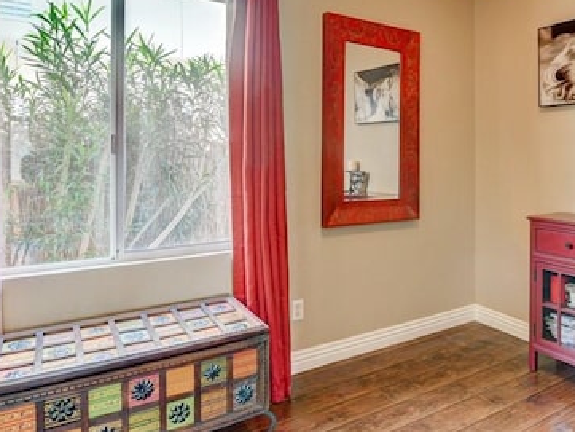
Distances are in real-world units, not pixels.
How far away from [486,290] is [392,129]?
4.62ft

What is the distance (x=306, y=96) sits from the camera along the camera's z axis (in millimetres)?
2642

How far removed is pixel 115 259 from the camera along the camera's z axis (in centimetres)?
239

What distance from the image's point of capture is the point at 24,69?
218 cm

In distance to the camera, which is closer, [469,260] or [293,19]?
[293,19]

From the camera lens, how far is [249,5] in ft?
7.61

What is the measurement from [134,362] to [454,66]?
2635 millimetres

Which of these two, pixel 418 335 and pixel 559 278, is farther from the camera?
pixel 418 335

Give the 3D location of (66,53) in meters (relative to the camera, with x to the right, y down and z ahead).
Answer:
(-0.96, -0.73, 2.22)

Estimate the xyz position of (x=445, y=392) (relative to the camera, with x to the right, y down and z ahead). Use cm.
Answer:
(83, 91, 248)

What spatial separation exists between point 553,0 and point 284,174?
2010 millimetres

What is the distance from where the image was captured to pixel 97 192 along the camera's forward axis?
2.34 meters

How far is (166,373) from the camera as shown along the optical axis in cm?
200

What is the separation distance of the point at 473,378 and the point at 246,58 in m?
2.11

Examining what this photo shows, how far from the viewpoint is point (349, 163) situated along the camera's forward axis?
2801 millimetres

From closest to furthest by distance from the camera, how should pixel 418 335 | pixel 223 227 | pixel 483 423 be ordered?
pixel 483 423 < pixel 223 227 < pixel 418 335

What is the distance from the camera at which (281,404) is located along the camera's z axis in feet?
8.24

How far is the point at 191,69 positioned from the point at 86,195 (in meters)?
0.77

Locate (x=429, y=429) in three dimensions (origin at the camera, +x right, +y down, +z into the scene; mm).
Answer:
(652, 956, 2180)

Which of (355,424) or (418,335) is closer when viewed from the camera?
(355,424)

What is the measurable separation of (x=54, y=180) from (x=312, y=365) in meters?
1.66

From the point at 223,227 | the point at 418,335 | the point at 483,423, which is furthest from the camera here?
the point at 418,335

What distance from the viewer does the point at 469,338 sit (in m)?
3.14
